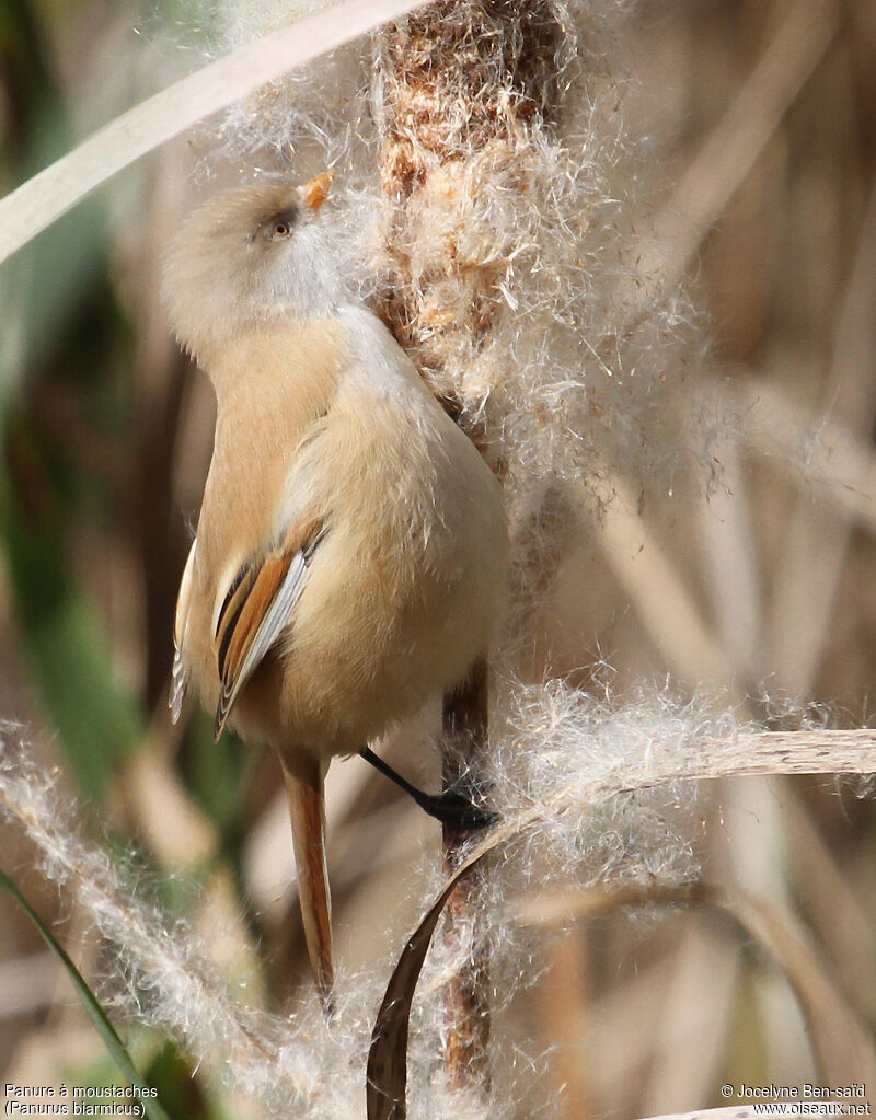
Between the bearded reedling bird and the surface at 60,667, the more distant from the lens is the surface at 60,667.
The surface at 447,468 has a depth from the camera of 10 inches.
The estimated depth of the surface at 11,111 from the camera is 13 inches.
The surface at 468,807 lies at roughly 11 inches from the camera.
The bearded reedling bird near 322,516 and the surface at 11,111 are 5 inches apart.
